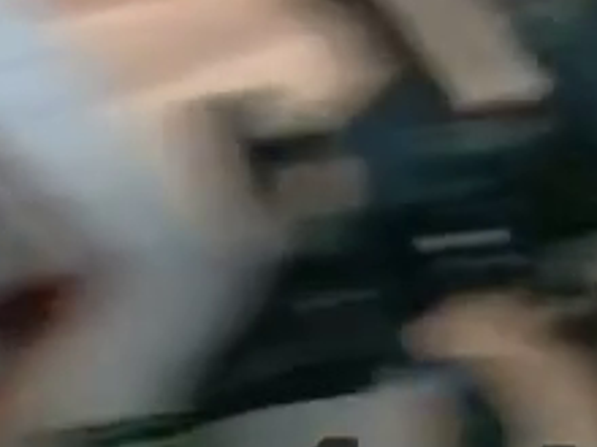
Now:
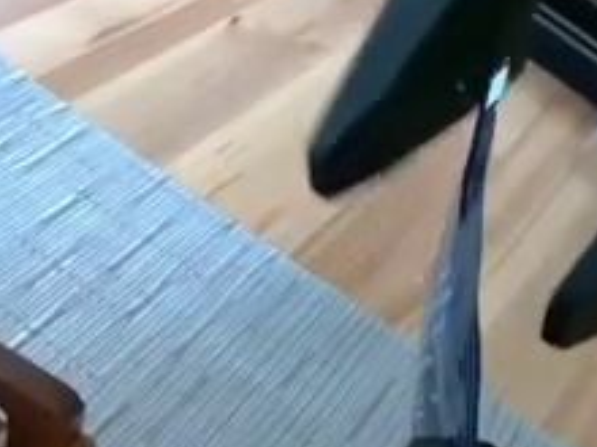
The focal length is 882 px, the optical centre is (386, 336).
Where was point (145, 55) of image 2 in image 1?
out of view
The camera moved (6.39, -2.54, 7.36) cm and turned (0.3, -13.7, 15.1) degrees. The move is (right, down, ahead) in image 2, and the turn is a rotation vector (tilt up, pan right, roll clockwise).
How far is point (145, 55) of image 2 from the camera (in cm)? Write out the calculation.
Match in image 1: out of view, so can't triangulate
Depth by eye ≈ 36.8 cm
